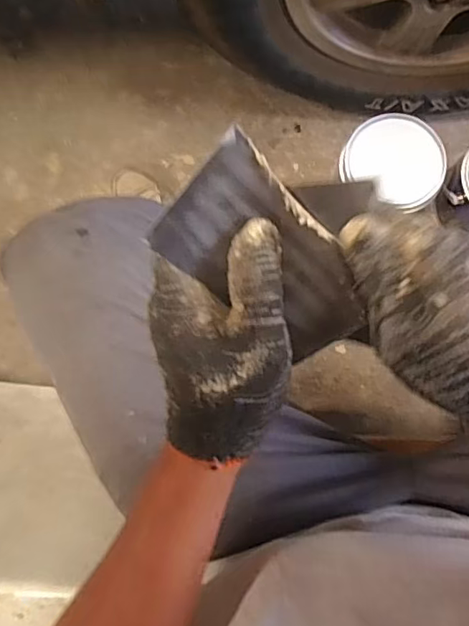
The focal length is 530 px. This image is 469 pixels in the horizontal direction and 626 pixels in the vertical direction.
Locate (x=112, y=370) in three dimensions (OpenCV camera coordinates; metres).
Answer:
(-0.096, 0.043, 0.438)

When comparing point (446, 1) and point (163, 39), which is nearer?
point (446, 1)

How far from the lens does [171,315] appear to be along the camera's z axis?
0.260 meters

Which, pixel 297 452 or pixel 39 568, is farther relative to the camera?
pixel 39 568

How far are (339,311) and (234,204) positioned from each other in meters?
0.086

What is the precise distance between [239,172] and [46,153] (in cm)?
78.7

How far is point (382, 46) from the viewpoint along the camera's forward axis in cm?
72.8

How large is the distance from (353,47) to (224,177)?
0.584 meters

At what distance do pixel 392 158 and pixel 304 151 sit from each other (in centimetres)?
20.6

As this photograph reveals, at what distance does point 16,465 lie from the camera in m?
0.674

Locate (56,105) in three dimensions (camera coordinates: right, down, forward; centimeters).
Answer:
(-32.0, -37.6, 93.7)

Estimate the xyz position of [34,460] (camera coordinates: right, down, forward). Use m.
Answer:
(-0.240, 0.175, 0.685)

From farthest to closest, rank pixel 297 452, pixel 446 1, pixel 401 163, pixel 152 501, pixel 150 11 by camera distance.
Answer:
pixel 150 11, pixel 401 163, pixel 446 1, pixel 297 452, pixel 152 501

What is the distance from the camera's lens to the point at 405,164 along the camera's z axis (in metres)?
0.723

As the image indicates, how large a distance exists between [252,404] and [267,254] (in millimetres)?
76

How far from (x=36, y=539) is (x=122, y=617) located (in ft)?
0.989

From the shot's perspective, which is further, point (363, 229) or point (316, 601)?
point (316, 601)

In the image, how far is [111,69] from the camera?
0.930 metres

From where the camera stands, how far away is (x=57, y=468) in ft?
2.216

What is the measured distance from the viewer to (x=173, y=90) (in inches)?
36.22

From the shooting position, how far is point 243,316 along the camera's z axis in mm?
264

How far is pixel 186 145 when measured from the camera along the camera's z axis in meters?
0.930

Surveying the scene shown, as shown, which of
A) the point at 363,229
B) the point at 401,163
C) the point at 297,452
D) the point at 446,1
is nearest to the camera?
the point at 363,229
